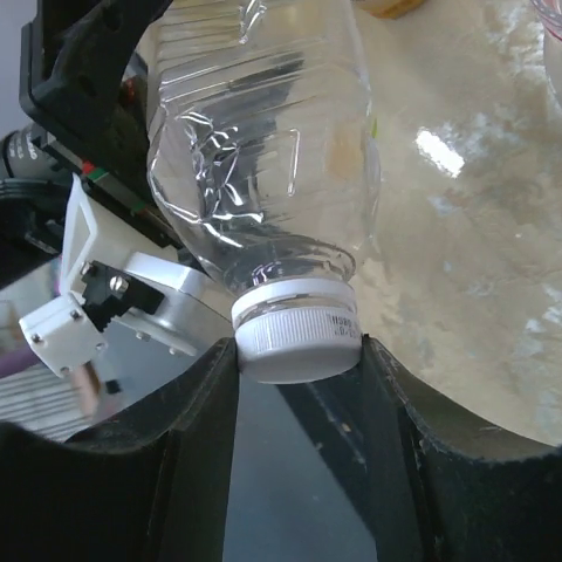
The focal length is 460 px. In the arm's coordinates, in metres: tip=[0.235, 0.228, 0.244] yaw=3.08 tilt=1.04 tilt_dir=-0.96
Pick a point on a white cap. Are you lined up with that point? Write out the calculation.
White cap: pixel (303, 344)
Where the gripper would land, going straight down: (300, 343)
Offset right in the image ≈ 0.014 m
Offset up in the image ≈ 0.004 m
Image right, in the arm's axes = (cos(yaw), sin(yaw)) = (cos(3.08), sin(3.08)) = (-0.998, 0.062)
Image up, in the arm's axes = (-sin(yaw), cos(yaw)) = (-0.062, -0.998)
Move = offset right * image right + offset up * image up = 0.014 * (-0.998, 0.062) + 0.004 * (-0.062, -0.998) = (-0.014, -0.003) m
New position = tip + move = (0.235, 0.228) + (-0.014, -0.003) = (0.221, 0.225) m
Length of the move = sqrt((-0.014)^2 + (-0.003)^2) = 0.014 m
Lined up (within 0.02 m)? 0.014 < 0.02, so yes
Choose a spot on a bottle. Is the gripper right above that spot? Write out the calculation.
Bottle: pixel (265, 175)
Where the gripper would land, going straight down: (300, 343)
Offset right in the image ≈ -0.002 m
Offset up in the image ≈ 0.052 m
Image right, in the arm's axes = (cos(yaw), sin(yaw)) = (cos(3.08), sin(3.08)) = (-0.998, 0.062)
Image up, in the arm's axes = (-sin(yaw), cos(yaw)) = (-0.062, -0.998)
Move = offset right * image right + offset up * image up = -0.002 * (-0.998, 0.062) + 0.052 * (-0.062, -0.998) = (-0.001, -0.052) m
New position = tip + move = (0.235, 0.228) + (-0.001, -0.052) = (0.234, 0.176) m
Length of the move = sqrt((-0.001)^2 + (-0.052)^2) = 0.052 m
Lined up (within 0.02 m)? 0.052 >= 0.02, so no
